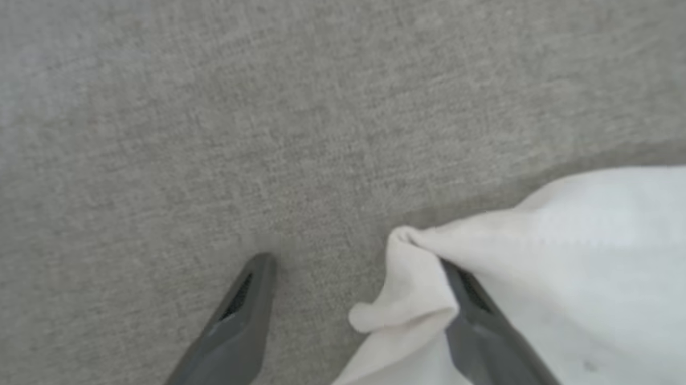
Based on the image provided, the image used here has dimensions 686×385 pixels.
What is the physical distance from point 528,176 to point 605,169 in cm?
1.9

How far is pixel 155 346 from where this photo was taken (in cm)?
12.3

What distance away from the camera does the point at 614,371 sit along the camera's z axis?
0.096 m

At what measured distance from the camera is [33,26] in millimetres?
130

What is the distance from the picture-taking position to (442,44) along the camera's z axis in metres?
0.113

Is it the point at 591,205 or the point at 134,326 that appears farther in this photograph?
the point at 134,326

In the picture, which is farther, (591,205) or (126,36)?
(126,36)

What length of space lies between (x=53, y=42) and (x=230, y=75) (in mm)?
62

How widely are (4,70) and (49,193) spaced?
0.044 m

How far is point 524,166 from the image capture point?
110mm

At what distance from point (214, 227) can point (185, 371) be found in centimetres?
5.7

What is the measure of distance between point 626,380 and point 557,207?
0.049 meters

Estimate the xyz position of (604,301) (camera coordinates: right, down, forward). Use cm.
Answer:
(6.4, 2.7, 9.3)

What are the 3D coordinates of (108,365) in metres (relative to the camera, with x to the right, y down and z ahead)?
(-0.075, 0.055, 0.126)

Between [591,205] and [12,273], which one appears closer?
[591,205]

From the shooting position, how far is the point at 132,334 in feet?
0.408

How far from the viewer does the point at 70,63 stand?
128mm

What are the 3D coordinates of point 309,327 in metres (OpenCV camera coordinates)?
(-0.010, 0.040, 0.117)

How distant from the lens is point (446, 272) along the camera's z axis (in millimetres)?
90

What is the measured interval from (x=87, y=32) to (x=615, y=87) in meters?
0.160

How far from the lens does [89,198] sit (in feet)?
0.413
